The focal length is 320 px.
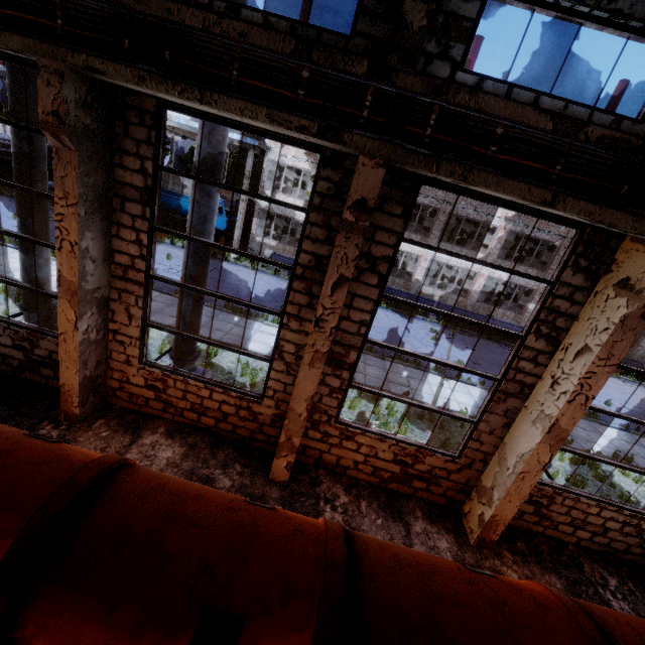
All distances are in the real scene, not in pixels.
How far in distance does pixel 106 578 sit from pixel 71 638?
484 mm

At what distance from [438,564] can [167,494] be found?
11.3 feet

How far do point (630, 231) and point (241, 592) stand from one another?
6.47 metres

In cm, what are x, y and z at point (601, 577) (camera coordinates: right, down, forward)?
(591, 542, 684)

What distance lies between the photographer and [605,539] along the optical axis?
7375 mm

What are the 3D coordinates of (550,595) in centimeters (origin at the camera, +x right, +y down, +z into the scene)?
(290, 346, 409)

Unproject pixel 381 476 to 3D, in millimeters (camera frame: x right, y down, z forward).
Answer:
(1364, 3556, 7461)

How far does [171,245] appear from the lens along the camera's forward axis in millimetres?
23562

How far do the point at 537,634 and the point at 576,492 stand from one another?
485 centimetres

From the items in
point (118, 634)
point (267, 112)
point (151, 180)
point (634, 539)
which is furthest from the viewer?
point (634, 539)

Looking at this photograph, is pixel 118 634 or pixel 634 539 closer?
pixel 118 634

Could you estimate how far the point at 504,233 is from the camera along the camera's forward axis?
23.1 meters

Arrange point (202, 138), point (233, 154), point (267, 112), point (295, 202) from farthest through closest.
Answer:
point (233, 154), point (295, 202), point (202, 138), point (267, 112)

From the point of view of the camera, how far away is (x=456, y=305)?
25.5 meters

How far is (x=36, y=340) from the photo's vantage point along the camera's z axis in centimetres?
722

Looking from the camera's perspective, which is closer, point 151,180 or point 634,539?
point 151,180

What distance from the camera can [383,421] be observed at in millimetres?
10617

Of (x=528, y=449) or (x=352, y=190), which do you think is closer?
(x=352, y=190)

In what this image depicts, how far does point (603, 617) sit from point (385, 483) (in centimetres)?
407

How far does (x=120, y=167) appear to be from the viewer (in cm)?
576

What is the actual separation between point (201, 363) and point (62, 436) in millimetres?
4697

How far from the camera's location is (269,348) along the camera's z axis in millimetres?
13219

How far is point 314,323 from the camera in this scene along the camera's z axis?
18.0 feet
